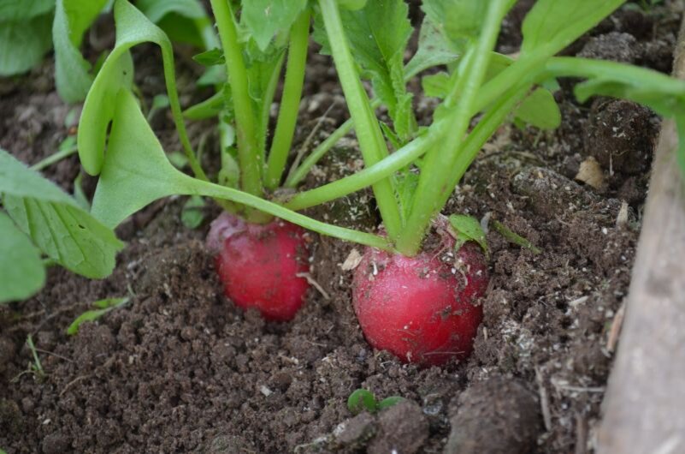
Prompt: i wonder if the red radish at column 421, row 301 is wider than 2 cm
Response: yes

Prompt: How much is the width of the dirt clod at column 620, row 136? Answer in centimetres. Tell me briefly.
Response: Looks like 2.1 cm.

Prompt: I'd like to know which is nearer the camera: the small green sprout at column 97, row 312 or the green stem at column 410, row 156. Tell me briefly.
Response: Looks like the green stem.

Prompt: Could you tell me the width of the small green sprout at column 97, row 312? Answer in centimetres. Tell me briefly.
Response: The small green sprout at column 97, row 312: about 0.4 cm.

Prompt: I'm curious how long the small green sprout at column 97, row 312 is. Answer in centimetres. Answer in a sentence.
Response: It's 1.8 cm long.

